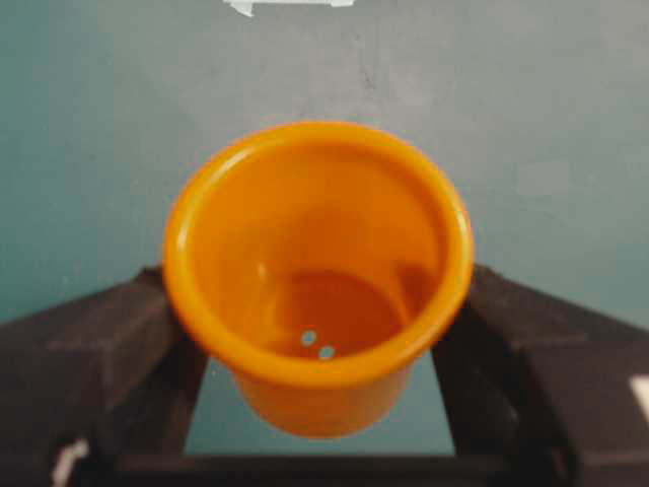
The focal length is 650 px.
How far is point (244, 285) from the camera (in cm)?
15.2
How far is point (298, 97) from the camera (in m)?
0.313
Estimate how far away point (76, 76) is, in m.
0.324
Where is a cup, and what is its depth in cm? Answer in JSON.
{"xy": [318, 242], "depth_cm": 15.4}
